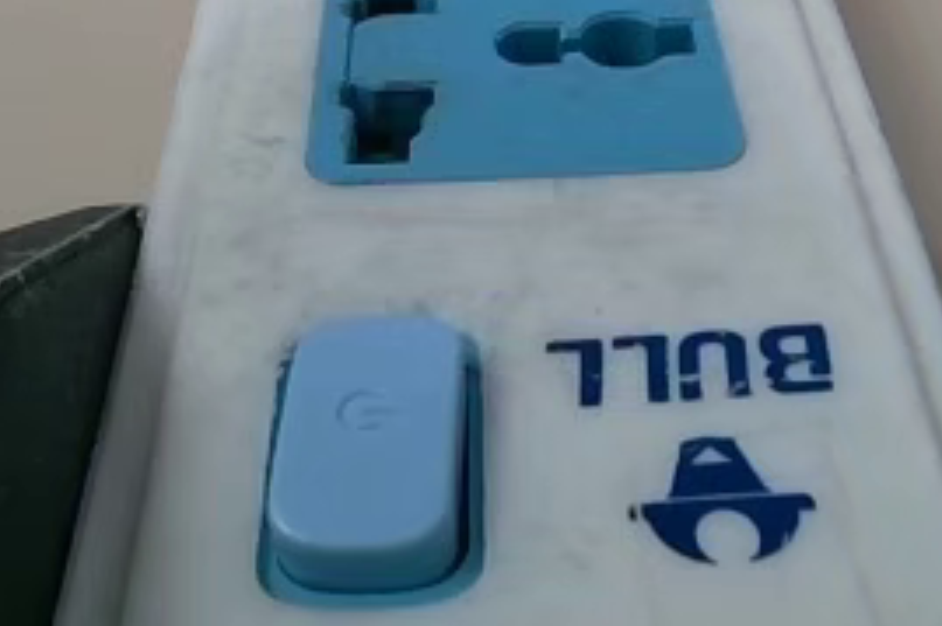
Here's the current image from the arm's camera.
### Were this image turned on its side clockwise, would the power strip be shown below or above the switch?
below

### An arrow drawn on the photo from the power strip to the switch points which way horizontally, right or left?
left

